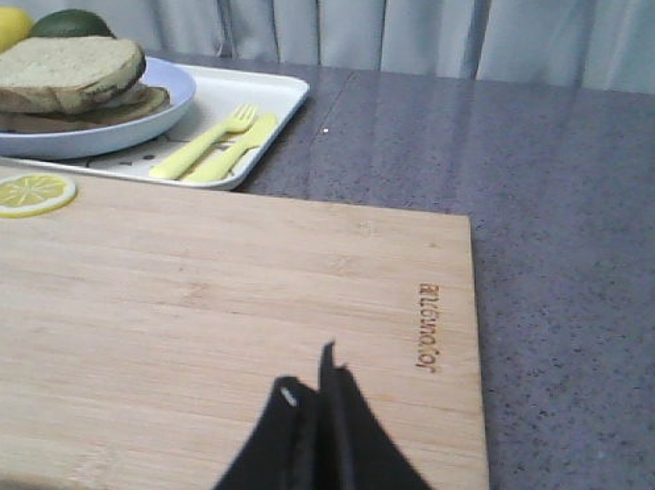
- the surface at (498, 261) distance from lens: 40.8 centimeters
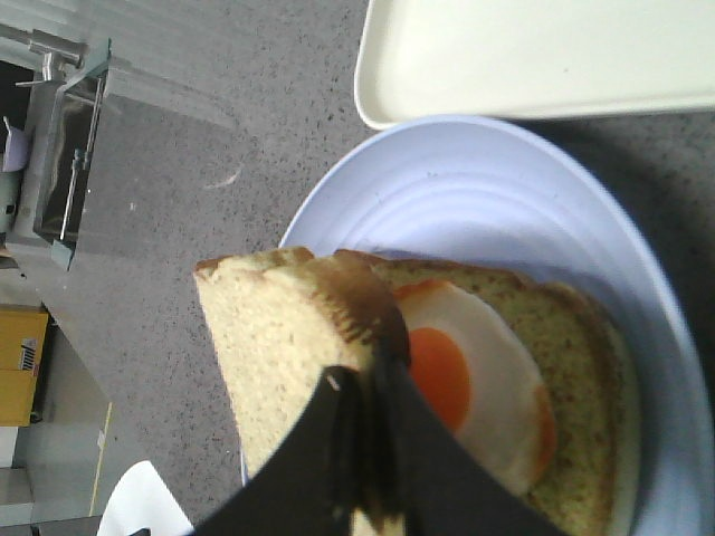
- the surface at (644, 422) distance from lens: 14.2 centimeters
